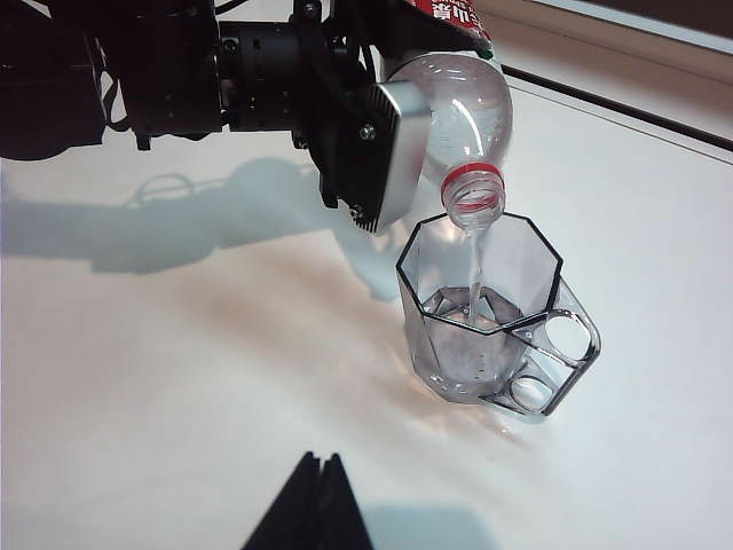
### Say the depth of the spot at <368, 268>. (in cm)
The spot at <368, 268> sits about 39.2 cm away.

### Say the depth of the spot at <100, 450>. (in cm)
The spot at <100, 450> sits about 32.3 cm away.

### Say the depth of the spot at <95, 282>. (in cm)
The spot at <95, 282> sits about 40.2 cm away.

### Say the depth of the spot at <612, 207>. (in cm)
The spot at <612, 207> sits about 41.3 cm away.

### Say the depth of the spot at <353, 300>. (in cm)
The spot at <353, 300> sits about 37.6 cm away.

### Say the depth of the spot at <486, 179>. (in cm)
The spot at <486, 179> sits about 24.8 cm away.

